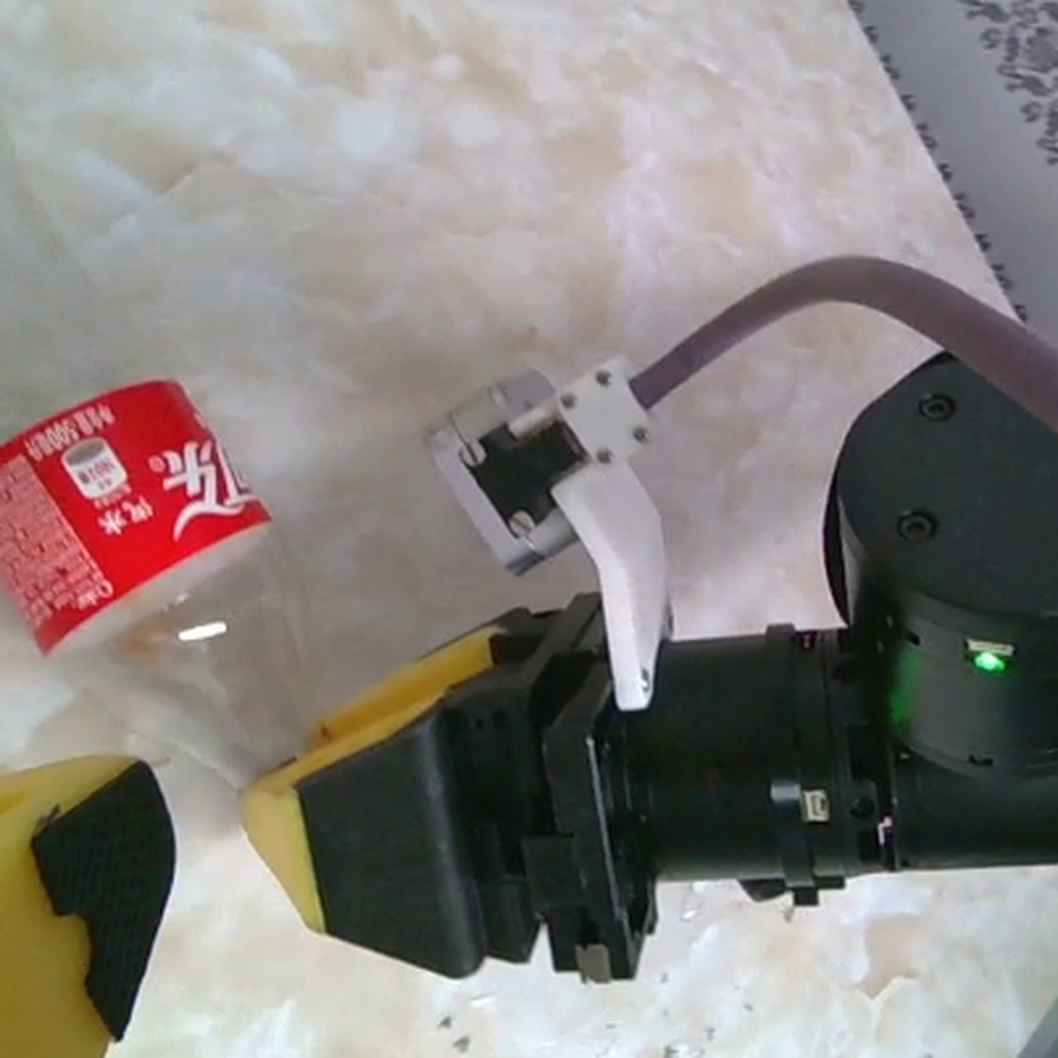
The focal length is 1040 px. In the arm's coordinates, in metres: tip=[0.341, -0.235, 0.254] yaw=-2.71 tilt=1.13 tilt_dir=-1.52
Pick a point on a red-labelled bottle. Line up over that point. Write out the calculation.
Red-labelled bottle: pixel (130, 543)
Where the gripper would land: (93, 961)
Gap right in the picture ≈ -0.028 m, after correcting for the viewing angle (in raw pixels, the point is right of the landing spot)
Gap up in the picture ≈ 0.081 m
Picture right, in the arm's axes = (cos(yaw), sin(yaw)) = (cos(-2.71), sin(-2.71)) = (-0.908, -0.418)
Picture up, in the arm's axes = (-sin(yaw), cos(yaw)) = (0.418, -0.908)
Move = gap right × picture right + gap up × picture up = -0.028 × (-0.908, -0.418) + 0.081 × (0.418, -0.908) = (0.059, -0.062) m
Goal = tip + move = (0.341, -0.235) + (0.059, -0.062) = (0.400, -0.297) m
Length of the move = √(0.059² + (-0.062)²) = 0.086 m
Lined up before the move (within 0.02 m)? 0.086 ≥ 0.02, so no
